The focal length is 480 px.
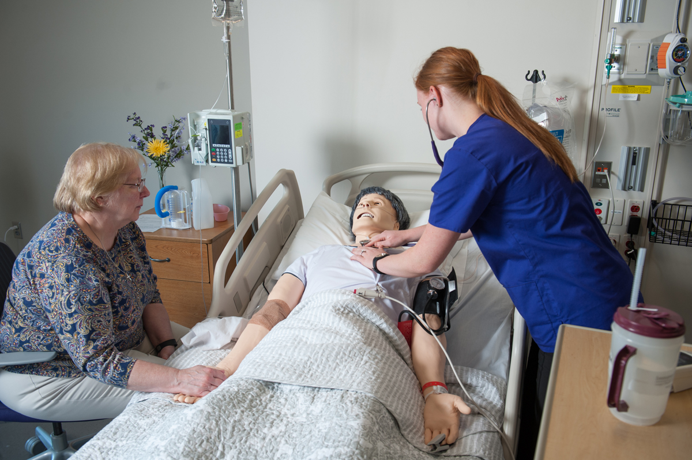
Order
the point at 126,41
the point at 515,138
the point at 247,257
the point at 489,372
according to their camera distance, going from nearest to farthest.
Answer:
the point at 515,138
the point at 489,372
the point at 247,257
the point at 126,41

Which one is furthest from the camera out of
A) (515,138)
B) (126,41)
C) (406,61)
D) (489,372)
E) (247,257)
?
(126,41)

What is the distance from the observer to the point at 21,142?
3.31 metres

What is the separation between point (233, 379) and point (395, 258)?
0.58 metres

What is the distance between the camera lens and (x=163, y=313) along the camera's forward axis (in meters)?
1.87

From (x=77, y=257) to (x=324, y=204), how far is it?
122 centimetres

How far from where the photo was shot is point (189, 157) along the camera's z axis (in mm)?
3014

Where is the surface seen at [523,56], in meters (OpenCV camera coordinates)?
(0.86, -0.84, 2.35)

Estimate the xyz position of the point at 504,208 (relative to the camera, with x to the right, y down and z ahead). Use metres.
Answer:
(0.43, -0.06, 1.30)

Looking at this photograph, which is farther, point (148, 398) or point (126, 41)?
point (126, 41)

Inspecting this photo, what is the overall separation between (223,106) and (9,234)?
196 cm

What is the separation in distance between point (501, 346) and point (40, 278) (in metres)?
1.56

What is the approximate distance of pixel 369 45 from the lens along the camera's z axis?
2.52 m

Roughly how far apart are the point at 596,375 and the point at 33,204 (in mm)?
3698

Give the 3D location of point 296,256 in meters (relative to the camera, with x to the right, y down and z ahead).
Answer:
(-0.23, 0.12, 2.23)

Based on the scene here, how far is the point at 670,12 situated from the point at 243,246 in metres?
2.35

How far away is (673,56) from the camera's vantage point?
2.04 meters

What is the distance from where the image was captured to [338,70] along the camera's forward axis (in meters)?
2.60

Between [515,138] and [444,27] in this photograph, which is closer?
[515,138]

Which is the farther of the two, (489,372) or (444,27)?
(444,27)

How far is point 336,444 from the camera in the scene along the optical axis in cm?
105

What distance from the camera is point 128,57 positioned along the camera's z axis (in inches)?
117

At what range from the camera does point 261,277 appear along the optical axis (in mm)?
2252
